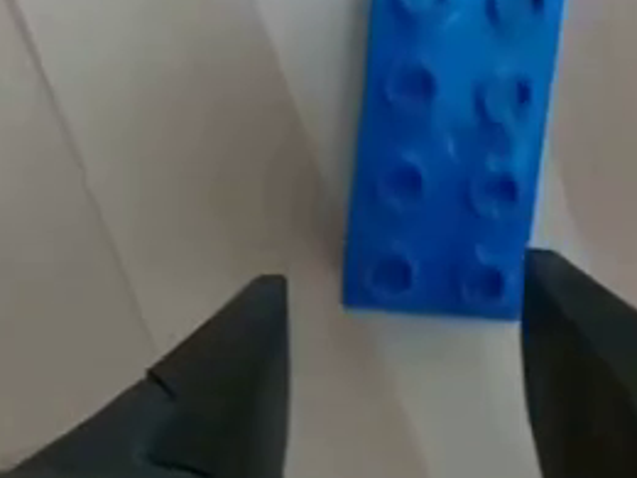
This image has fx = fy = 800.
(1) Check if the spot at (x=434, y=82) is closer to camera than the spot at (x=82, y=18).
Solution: yes
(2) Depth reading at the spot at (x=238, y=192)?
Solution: 0.159 m
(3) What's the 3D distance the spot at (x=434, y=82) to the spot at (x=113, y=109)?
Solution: 0.066 m
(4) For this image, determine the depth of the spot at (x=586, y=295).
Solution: 0.099 m
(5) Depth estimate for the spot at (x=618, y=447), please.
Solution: 0.082 m
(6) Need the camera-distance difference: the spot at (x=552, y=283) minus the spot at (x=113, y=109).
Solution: -0.053 m
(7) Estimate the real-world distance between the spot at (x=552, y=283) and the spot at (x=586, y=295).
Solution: 0.006 m
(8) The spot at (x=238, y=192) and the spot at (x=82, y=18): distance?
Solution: 0.046 m
